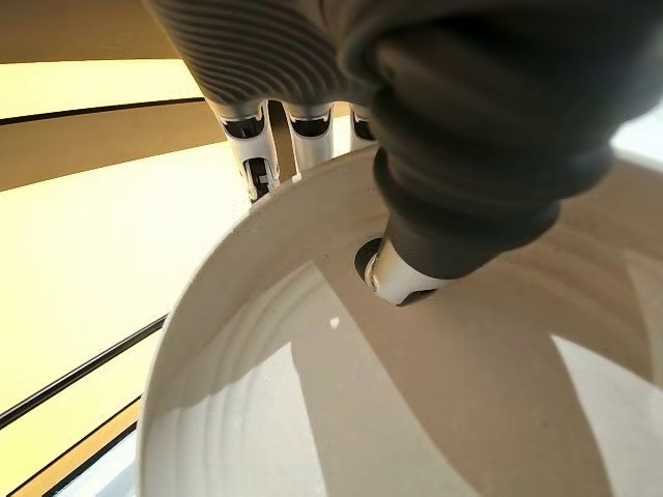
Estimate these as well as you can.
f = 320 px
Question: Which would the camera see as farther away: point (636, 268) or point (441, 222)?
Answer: point (636, 268)

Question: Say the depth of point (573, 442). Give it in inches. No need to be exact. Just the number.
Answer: 4

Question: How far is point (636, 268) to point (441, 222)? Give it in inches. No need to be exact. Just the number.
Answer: 4

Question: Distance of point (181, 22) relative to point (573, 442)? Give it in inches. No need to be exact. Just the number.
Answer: 6

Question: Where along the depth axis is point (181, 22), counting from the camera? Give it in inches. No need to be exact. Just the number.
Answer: 3

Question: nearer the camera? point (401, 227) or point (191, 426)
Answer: point (401, 227)

